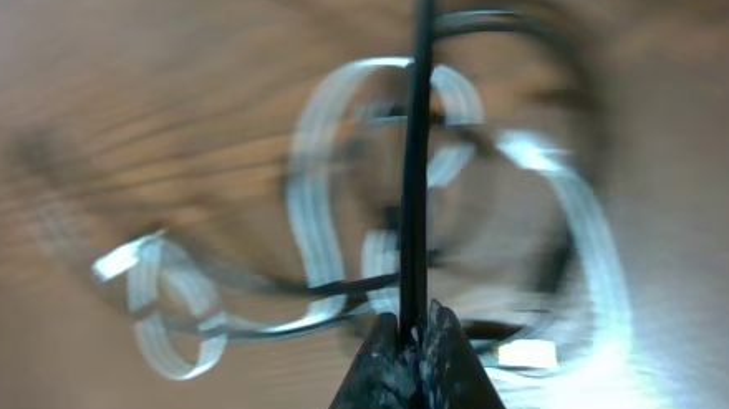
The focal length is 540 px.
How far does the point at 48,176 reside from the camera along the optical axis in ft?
1.317

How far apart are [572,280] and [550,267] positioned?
1.0cm

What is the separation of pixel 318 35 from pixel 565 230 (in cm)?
15.4

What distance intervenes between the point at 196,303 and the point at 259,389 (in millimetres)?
65

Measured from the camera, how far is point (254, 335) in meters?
0.321

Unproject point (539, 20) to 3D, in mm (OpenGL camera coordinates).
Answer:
(74, 77, -217)

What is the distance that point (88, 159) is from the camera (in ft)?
1.236

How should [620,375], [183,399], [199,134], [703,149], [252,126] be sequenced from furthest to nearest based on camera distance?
1. [183,399]
2. [199,134]
3. [252,126]
4. [620,375]
5. [703,149]

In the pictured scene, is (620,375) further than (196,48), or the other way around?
(196,48)

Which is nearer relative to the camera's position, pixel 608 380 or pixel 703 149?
pixel 703 149

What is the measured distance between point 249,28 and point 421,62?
0.106 m

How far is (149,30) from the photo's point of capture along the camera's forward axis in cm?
33.2

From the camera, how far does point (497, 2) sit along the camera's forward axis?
0.225 meters

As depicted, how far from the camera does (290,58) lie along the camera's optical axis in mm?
283

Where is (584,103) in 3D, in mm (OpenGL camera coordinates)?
(91, 42, -213)

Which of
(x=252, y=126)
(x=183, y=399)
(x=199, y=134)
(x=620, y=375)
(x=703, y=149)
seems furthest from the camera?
(x=183, y=399)

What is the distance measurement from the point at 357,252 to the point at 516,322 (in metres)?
0.086

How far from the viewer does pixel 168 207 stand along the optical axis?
1.128 feet

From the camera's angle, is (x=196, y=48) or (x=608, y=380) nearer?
(x=608, y=380)

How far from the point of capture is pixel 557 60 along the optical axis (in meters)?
0.216

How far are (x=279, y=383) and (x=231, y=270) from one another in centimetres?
7.0

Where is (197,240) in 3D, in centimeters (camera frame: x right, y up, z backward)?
(-10.0, -2.2, -33.4)

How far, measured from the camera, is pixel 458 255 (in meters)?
0.250
